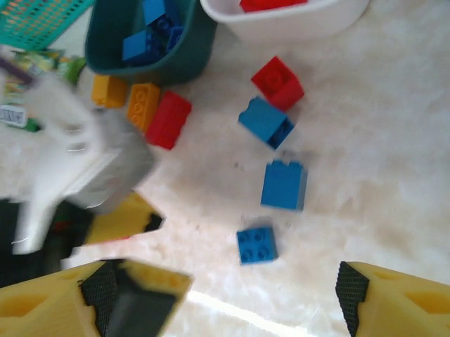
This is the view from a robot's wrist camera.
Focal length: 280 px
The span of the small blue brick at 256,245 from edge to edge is 3.4 cm.
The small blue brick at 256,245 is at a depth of 25.4 cm.
